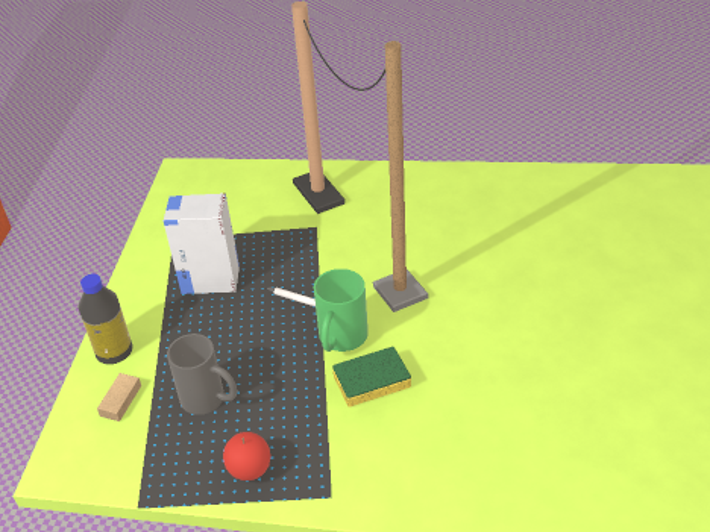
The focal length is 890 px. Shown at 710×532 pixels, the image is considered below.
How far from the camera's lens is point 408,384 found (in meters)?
1.295

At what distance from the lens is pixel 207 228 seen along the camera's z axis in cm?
136.8

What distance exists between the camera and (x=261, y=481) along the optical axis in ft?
3.925

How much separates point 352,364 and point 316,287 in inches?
4.92

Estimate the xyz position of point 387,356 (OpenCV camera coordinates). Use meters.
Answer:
(0.046, 0.132, 1.313)

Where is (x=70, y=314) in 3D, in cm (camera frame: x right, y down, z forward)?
(-84.4, 14.7, 258.5)

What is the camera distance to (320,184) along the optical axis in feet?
5.298

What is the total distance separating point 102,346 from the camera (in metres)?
1.331

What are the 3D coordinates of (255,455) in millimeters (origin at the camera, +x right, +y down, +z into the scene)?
(-130, 247, 1164)

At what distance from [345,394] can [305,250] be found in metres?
0.336

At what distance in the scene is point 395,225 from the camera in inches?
52.55

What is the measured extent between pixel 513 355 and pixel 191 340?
0.468 metres

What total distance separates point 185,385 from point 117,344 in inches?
6.59

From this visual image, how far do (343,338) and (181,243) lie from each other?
29.8 cm

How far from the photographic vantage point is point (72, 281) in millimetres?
2692

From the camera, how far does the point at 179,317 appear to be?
1427 mm

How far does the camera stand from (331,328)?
4.357 feet
